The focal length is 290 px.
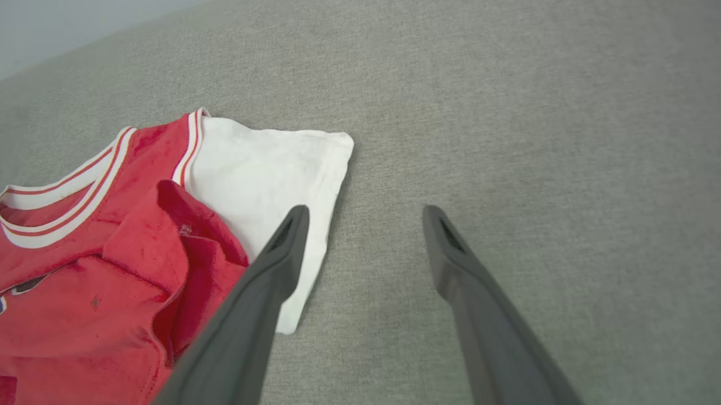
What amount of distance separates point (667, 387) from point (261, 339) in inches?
7.61

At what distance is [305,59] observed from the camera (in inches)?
8.96

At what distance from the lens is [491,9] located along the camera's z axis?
21.1cm

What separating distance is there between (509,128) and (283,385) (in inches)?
8.18

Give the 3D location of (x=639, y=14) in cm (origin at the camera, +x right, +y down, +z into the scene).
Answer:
(20.1, -13.5, 18.8)

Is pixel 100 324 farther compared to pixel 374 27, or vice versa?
pixel 374 27

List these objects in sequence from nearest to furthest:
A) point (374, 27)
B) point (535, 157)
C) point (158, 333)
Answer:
point (158, 333), point (535, 157), point (374, 27)

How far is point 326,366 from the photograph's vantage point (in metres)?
0.16

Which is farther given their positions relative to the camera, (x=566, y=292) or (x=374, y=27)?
(x=374, y=27)

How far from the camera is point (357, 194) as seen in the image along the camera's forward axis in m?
0.18

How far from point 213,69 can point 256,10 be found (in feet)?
0.26

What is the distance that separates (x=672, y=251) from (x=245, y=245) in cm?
24.3

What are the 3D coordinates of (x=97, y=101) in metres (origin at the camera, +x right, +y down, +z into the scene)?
(-0.263, -0.101, 0.272)

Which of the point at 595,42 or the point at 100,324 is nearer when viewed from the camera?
the point at 100,324

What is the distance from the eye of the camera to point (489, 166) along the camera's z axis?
17.3 cm

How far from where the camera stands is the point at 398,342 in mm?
158

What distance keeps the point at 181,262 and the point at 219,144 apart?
0.09 m

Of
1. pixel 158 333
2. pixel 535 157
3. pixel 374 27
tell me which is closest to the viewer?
pixel 158 333

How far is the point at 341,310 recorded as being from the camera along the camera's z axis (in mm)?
167

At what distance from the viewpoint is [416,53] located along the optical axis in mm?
208

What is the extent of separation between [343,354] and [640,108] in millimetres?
234

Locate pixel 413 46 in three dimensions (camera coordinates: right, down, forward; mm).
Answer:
(40, -118, 211)

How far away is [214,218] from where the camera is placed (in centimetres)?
17.5
